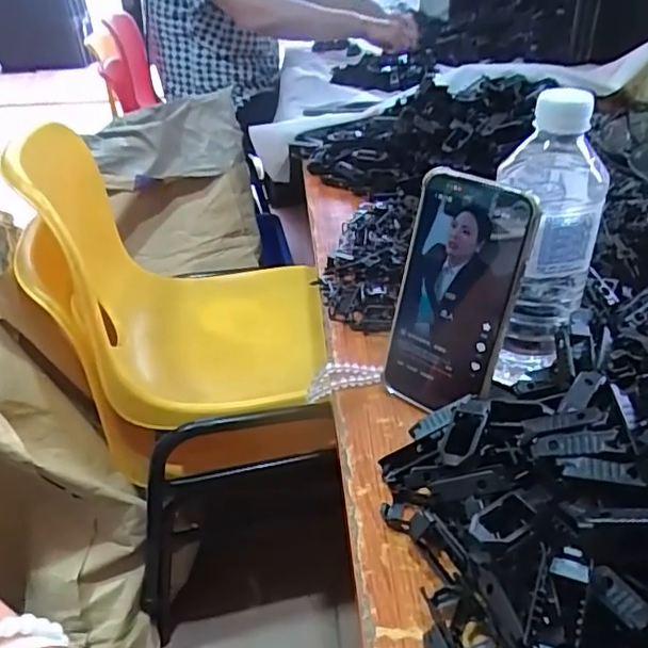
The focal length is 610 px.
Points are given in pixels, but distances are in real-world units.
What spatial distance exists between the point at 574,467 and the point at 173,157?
1.01 meters

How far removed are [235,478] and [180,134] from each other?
0.67 m

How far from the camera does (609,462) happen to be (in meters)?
0.30

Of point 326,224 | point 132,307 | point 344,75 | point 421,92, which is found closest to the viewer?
point 326,224

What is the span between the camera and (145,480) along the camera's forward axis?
78.3cm

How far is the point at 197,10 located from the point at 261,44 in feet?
0.48

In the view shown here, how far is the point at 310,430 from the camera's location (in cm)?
73.6

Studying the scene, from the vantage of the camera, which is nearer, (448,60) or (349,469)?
(349,469)

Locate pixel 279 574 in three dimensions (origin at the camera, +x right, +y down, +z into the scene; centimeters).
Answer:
(-6.3, 36.0, 87.0)

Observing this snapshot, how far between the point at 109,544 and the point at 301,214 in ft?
4.13

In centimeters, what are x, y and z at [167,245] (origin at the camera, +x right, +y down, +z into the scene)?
(-29.5, -14.8, 114.6)

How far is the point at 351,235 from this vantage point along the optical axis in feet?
2.14

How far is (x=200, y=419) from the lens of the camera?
0.70m

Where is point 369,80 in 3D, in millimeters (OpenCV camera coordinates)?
(84, -450, 1122)

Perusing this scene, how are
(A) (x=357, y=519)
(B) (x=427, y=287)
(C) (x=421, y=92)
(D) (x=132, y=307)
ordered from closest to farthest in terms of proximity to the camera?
(A) (x=357, y=519) → (B) (x=427, y=287) → (C) (x=421, y=92) → (D) (x=132, y=307)

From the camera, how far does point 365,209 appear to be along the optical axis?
0.69 meters

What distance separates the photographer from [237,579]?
86.3cm

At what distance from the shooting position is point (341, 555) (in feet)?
2.83

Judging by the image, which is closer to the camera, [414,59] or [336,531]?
[336,531]

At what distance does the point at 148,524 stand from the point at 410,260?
0.55m

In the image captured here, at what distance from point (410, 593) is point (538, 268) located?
218mm

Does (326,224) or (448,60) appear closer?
(326,224)

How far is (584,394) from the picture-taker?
0.35 metres
